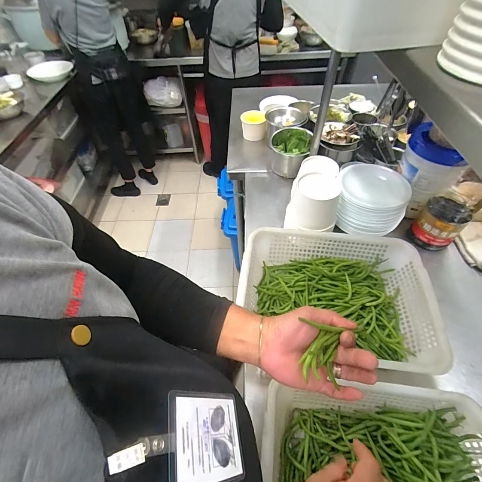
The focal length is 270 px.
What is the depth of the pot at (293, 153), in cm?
95.3
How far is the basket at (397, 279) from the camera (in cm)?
59.4
